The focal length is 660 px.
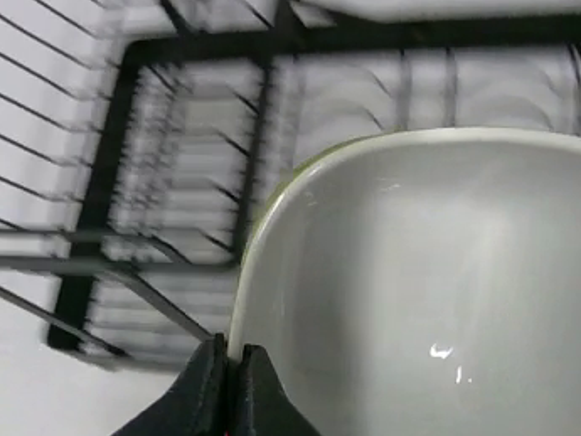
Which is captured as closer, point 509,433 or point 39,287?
point 509,433

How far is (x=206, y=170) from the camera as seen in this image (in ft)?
1.88

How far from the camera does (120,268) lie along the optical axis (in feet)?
0.92

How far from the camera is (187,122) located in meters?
0.60

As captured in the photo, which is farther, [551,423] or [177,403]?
[551,423]

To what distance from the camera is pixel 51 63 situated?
0.69 meters

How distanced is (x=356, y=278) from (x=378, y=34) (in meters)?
0.40

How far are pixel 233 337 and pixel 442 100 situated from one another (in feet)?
1.44

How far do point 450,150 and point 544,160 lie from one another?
2.3cm

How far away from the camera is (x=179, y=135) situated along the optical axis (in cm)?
59.7

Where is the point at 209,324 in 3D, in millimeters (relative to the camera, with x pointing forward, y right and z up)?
(510, -64, -84)

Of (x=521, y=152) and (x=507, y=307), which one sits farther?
(x=507, y=307)

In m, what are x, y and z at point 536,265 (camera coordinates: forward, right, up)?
(0.168, 0.062, -0.012)

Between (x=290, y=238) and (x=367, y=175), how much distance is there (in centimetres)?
2.2

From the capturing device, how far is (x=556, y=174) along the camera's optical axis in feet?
0.50

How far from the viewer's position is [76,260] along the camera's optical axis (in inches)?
11.53

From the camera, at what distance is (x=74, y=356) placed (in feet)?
1.62

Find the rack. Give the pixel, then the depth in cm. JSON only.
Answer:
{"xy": [386, 31], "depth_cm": 52.7}
